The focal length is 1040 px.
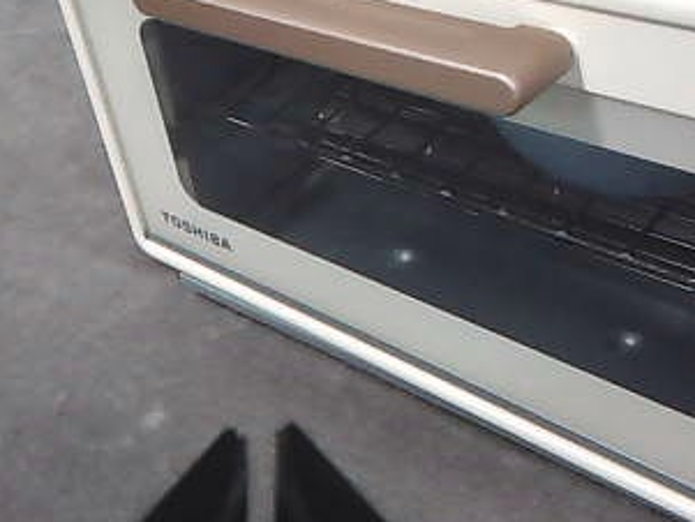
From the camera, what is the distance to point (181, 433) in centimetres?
42.4

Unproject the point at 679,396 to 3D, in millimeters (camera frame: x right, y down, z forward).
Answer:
(97, 39, 318)

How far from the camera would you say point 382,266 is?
0.377 m

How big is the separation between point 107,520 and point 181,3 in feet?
0.660

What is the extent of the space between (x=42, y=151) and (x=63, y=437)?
8.83 inches

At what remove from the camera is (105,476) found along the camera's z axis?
1.348ft

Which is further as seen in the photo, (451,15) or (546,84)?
(451,15)

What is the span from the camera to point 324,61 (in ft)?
0.924

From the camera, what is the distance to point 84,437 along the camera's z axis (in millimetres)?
427

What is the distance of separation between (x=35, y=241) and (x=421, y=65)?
1.081 ft

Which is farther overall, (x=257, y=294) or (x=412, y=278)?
(x=257, y=294)

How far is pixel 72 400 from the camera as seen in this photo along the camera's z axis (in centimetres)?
44.3

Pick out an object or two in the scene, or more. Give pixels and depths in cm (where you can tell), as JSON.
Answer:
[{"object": "oven door", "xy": [469, 282]}, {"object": "handle", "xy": [352, 35], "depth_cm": 27.3}]

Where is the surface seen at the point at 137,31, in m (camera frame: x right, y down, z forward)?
(-0.077, -0.084, 0.373)

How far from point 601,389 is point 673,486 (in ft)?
0.126

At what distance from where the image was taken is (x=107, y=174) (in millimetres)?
569

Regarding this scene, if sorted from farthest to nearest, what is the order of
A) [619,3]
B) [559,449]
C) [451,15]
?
[559,449] → [451,15] → [619,3]

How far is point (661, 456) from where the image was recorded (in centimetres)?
33.9
